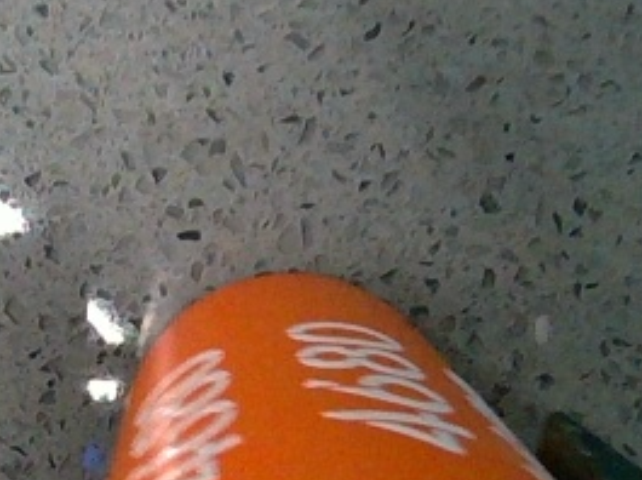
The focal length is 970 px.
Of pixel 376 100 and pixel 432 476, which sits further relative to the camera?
pixel 376 100

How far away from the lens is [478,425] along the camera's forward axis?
86 mm

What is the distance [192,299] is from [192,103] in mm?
26

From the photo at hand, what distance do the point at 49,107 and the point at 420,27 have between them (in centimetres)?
4.9

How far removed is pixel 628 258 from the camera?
13.5cm

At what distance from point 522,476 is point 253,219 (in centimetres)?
6.1

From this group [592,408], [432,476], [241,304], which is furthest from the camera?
[592,408]

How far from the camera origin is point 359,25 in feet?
0.41

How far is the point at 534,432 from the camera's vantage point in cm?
13.7

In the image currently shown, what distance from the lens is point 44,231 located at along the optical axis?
0.408ft

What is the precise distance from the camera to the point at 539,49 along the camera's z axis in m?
0.13

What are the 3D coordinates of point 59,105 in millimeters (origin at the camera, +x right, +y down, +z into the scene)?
(-34, -18, 122)

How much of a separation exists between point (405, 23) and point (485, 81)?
13mm

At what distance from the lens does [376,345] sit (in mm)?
101

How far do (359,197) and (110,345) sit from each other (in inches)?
1.52

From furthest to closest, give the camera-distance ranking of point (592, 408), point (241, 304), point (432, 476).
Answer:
point (592, 408)
point (241, 304)
point (432, 476)

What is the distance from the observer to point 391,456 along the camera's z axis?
7.1 centimetres

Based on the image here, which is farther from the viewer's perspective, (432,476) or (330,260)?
(330,260)

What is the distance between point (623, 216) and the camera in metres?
0.13

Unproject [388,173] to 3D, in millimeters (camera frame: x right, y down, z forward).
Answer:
(8, -9, 129)

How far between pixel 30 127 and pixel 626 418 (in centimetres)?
8.9

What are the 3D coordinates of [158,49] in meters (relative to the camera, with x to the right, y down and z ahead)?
(-0.021, -0.025, 0.123)
